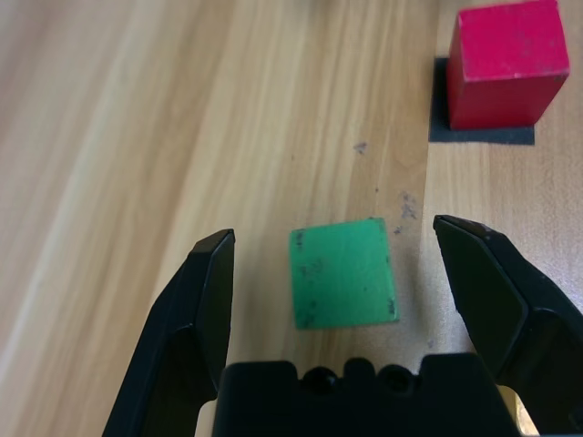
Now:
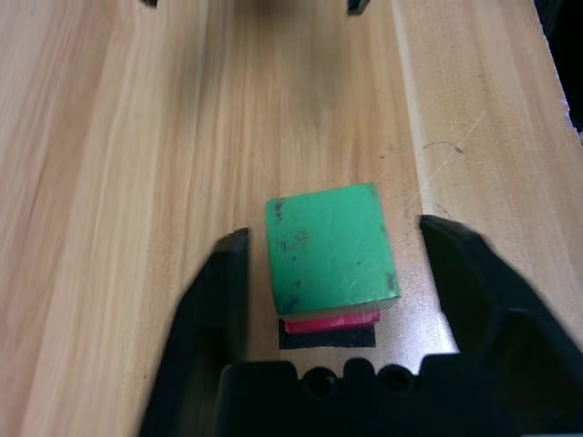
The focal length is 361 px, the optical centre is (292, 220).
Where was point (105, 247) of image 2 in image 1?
[261, 54]
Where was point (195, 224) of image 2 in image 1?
[351, 36]
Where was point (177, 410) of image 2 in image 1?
on the gripper
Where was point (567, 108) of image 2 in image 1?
out of view
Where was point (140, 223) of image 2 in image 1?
[296, 36]
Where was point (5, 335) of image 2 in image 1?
[170, 120]
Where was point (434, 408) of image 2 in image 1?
on the gripper
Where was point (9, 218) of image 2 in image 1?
[176, 32]
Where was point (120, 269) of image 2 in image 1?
[275, 71]
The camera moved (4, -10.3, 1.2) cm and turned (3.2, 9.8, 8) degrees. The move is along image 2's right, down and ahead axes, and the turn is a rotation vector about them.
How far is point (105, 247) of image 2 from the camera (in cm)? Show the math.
In image 1: (261, 54)
Lens distortion: small
With the camera's turn undone = (261, 54) rotated by (-3.2, -9.8, -8) degrees = (177, 83)
Disparity in y = 83 - 247 = -164 px
Pixels from centre = 83 - 220 = -137 px
Depth = (focal length * move down - pixels from centre * move ahead) / disparity = (361 * (-10.3) - (-137) * 1.2) / (-164) = (-3718.3 - (-164.4)) / (-164) = -3553.9 / (-164) = 21.7 cm
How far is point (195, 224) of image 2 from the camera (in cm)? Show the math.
In image 1: (351, 36)
Lens distortion: small
With the camera's turn undone = (351, 36) rotated by (-3.2, -9.8, -8) degrees = (264, 60)
Disparity in y = 60 - 224 = -164 px
Pixels from centre = 60 - 220 = -160 px
Depth = (focal length * move down - pixels from centre * move ahead) / disparity = (361 * (-10.3) - (-160) * 1.2) / (-164) = (-3718.3 - (-192)) / (-164) = -3526.3 / (-164) = 21.5 cm
